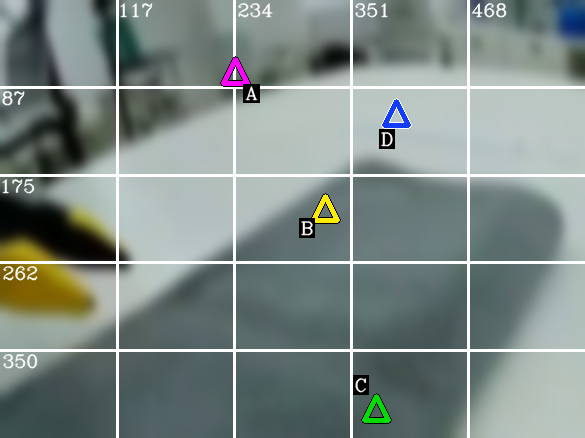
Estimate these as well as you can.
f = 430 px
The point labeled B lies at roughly twelve inches from the camera.
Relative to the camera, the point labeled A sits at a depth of one hundred forty inches.
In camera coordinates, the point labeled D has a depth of twenty-four inches.
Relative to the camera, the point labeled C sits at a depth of six inches.
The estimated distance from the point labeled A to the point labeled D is one hundred twenty-seven inches.
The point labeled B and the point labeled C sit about seven inches from each other.
